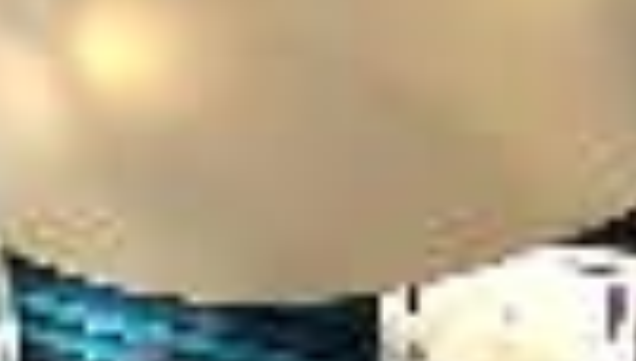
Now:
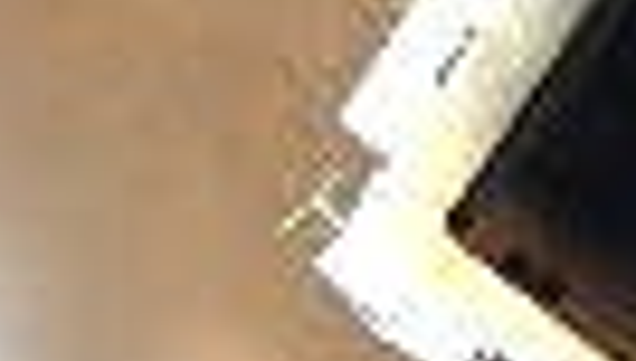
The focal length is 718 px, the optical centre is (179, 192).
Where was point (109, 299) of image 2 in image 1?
out of view
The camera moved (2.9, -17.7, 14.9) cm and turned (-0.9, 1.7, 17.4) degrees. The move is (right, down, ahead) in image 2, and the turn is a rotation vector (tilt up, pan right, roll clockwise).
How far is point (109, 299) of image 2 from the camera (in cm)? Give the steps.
Same point in image 1: out of view, so can't triangulate
Depth ≈ 10.9 cm
